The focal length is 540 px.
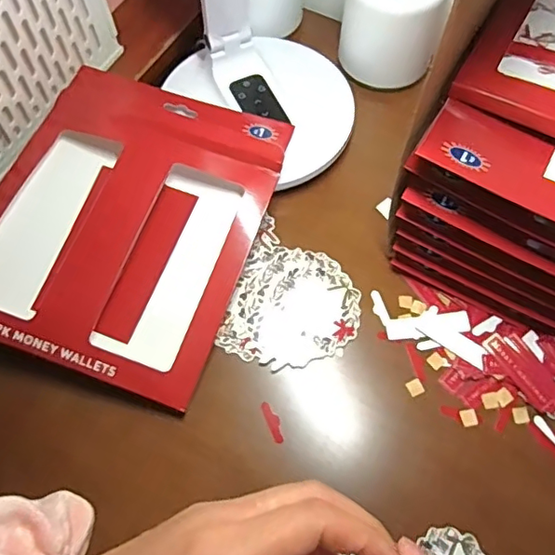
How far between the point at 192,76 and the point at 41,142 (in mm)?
141

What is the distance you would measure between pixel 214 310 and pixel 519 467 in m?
0.226

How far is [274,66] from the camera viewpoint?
1.532ft

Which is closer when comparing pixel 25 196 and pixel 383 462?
pixel 383 462

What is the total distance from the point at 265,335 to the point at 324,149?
0.530 feet

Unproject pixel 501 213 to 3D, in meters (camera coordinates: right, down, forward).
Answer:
(0.138, -0.040, 0.329)

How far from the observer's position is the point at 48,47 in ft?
1.376

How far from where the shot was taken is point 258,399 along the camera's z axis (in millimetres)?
376

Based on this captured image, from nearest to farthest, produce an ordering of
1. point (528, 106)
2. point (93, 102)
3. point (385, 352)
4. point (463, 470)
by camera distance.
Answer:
point (528, 106)
point (463, 470)
point (385, 352)
point (93, 102)

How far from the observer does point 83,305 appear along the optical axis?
373 millimetres

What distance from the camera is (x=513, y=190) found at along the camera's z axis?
0.991ft

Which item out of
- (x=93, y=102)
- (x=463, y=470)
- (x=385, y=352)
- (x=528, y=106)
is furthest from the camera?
(x=93, y=102)

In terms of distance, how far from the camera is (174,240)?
1.341 ft

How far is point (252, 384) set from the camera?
0.380 metres

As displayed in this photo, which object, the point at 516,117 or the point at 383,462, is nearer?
the point at 516,117

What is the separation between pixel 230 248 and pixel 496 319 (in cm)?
20.1

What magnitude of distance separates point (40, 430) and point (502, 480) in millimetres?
306

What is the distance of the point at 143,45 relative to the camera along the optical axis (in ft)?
1.657

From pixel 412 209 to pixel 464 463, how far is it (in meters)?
0.169

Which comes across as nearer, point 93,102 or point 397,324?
point 397,324

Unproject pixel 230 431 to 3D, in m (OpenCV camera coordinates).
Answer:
(-0.031, 0.102, 0.370)

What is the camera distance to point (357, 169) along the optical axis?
0.451 m

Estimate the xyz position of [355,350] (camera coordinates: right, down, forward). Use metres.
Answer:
(0.056, 0.051, 0.390)
